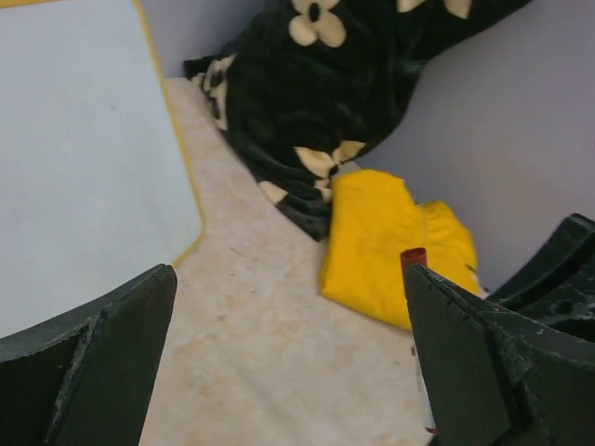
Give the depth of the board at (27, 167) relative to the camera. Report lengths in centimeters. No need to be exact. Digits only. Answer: 30
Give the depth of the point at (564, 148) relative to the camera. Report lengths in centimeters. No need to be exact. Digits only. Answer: 64
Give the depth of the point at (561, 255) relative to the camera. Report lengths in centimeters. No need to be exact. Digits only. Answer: 23
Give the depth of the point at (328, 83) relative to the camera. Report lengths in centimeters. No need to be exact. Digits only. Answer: 59
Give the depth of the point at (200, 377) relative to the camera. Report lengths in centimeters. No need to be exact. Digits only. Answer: 42
